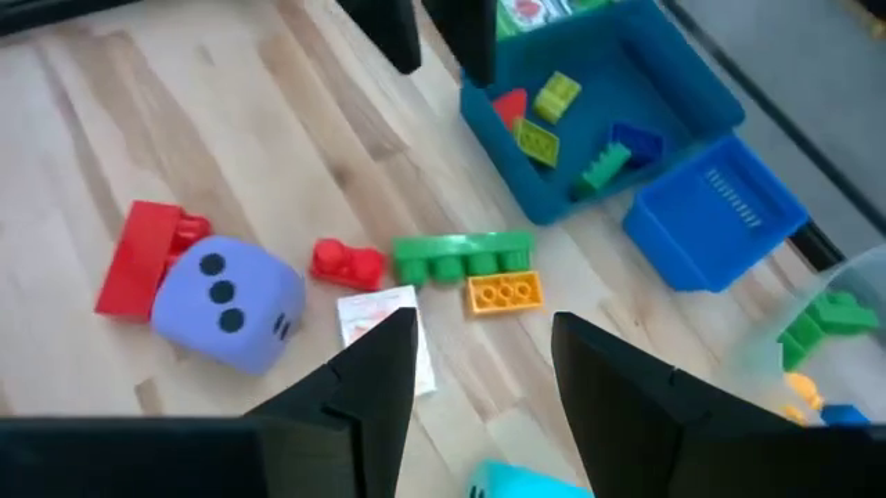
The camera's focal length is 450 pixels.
[request] Can u tell how long the small red brick at x=346, y=263 is
Report lengths in cm. Answer in a sentence.
[reply] It's about 6.0 centimeters long.
[request] What would you say the width of the small red brick at x=346, y=263 is in cm? Answer in a sentence.
[reply] I'd estimate 3.6 centimeters.
[request] What distance separates the small red brick at x=346, y=263 from the camera in cm? Tell me briefly.
[reply] Close to 37.4 centimeters.
